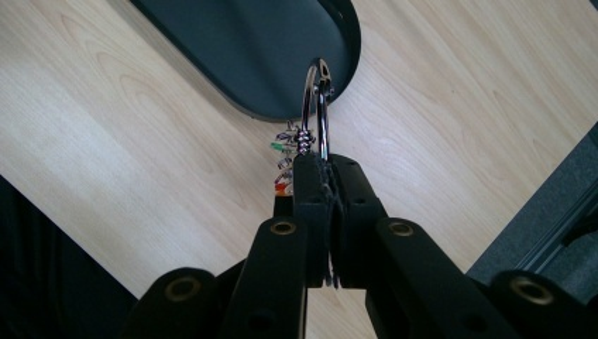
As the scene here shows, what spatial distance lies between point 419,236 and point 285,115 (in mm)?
256

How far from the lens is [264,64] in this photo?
312 mm

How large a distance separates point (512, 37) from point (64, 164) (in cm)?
49.9

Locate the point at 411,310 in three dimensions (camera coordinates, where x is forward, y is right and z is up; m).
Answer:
(0.055, 0.020, -0.025)

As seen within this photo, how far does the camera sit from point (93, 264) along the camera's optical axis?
0.980 ft

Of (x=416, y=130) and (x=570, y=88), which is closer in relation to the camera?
(x=416, y=130)

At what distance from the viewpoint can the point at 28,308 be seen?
0.305m

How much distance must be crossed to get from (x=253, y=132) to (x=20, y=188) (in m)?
0.219

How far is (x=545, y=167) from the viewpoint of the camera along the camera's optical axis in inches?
14.27

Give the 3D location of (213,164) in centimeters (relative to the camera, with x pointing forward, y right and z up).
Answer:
(30.4, -8.4, 0.5)

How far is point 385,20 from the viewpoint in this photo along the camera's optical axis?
0.333m

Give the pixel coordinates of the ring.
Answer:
(318, 106)

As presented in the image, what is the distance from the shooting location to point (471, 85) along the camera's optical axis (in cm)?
34.8

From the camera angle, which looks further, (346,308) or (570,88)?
(570,88)

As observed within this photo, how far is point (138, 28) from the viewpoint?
295 mm

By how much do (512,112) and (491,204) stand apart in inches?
4.35

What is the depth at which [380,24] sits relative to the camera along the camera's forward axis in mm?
332

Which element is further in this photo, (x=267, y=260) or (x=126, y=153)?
(x=126, y=153)
